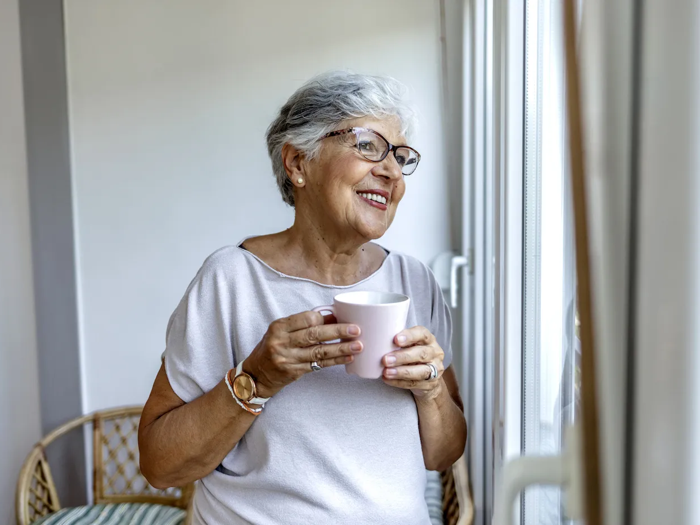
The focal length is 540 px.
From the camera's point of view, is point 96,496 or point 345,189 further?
point 96,496

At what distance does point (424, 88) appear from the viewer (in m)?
1.72

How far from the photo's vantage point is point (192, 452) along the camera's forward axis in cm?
97

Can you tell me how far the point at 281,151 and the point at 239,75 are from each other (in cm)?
79

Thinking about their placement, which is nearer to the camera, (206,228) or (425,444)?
(425,444)

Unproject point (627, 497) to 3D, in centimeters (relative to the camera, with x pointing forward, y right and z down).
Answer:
(29, 15, 13)

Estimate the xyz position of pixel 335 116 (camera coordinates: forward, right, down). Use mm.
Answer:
(1038, -29, -282)

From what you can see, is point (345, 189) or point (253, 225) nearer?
point (345, 189)

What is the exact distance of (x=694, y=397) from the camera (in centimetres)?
24

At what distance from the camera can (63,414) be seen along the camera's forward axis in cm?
194

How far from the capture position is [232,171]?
5.91 feet

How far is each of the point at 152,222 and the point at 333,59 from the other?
818 millimetres

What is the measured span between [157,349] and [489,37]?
1.47 meters

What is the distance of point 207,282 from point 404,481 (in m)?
0.54

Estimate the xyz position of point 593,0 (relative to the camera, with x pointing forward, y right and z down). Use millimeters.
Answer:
(309, 141, -152)

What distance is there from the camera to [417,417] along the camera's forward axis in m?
1.05

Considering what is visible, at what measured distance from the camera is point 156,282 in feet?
6.15

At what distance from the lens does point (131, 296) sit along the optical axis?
1.89 metres

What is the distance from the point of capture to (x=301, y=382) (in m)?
1.01

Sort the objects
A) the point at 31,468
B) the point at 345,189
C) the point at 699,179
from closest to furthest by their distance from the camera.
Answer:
the point at 699,179
the point at 345,189
the point at 31,468

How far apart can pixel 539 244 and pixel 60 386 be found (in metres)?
1.74

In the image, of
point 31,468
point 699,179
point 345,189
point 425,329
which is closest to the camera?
point 699,179

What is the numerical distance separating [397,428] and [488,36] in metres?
1.04
